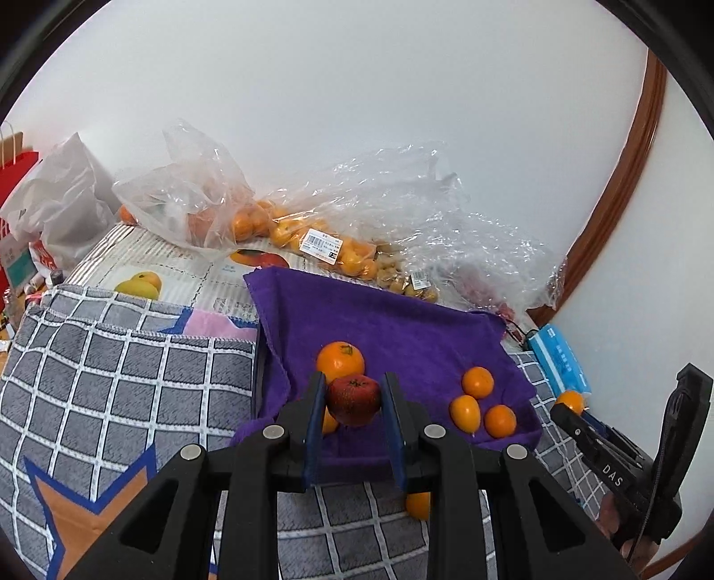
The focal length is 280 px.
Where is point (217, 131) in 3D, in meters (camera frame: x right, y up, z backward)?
(-0.212, 0.279, -0.324)

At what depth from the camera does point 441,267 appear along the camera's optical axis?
0.407 m

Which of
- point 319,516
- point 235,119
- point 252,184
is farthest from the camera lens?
point 252,184

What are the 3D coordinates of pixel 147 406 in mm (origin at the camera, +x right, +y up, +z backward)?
(-157, -74, -158)

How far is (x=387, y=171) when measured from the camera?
0.356 meters

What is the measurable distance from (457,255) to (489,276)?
0.211 feet

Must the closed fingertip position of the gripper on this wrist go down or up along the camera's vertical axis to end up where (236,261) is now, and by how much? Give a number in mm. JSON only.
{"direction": "up", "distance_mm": 96}

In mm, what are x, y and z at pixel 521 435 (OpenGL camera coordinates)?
(188, -140, -239)

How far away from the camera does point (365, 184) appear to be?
37.0 centimetres

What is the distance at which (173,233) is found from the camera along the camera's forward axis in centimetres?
27.4

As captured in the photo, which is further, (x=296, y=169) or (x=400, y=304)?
(x=296, y=169)

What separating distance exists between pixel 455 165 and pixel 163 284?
1.577 ft

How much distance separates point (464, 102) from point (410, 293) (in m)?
0.347

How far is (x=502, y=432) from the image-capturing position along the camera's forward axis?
0.252m

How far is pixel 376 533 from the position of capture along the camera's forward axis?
15.6 centimetres

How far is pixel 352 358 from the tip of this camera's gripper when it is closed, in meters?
0.102

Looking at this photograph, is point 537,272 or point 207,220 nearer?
point 207,220

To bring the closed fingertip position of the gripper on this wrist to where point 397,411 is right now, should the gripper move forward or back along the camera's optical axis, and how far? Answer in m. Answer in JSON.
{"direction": "back", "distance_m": 0.043}

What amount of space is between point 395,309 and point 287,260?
0.540 ft

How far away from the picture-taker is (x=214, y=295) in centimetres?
27.0

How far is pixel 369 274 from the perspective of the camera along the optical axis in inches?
15.83

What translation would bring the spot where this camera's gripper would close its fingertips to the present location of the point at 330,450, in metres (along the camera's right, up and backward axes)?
(-0.017, -0.074, -0.061)

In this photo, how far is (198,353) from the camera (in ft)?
0.696

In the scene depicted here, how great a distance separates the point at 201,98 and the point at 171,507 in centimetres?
48.1

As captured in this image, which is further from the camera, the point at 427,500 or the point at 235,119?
the point at 235,119

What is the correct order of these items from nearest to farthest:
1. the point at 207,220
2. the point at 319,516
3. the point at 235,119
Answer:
1. the point at 319,516
2. the point at 207,220
3. the point at 235,119

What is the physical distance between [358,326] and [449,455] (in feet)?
0.848
